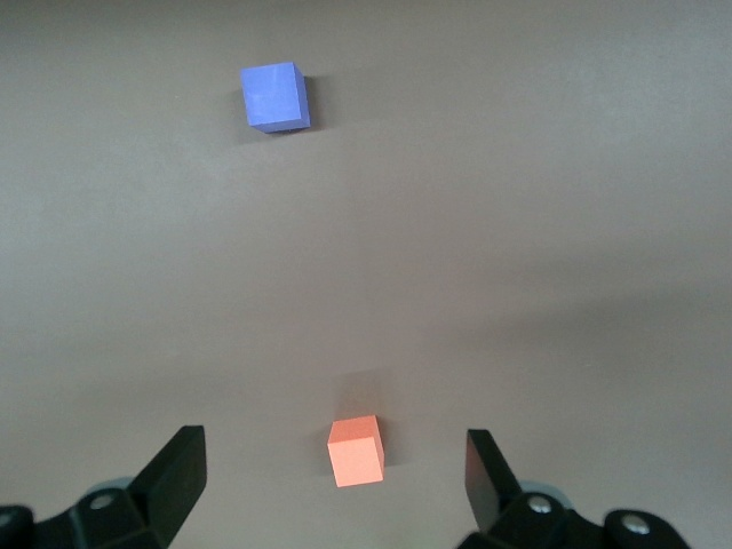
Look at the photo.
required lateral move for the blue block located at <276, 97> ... left
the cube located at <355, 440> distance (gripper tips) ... 42.3 cm
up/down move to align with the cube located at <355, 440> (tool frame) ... down: 19.4 cm
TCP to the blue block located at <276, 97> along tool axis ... 34.5 cm
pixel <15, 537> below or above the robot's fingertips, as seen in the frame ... below
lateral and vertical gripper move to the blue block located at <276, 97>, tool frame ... left: 8.7 cm and up: 21.6 cm
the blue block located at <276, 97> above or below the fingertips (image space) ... above
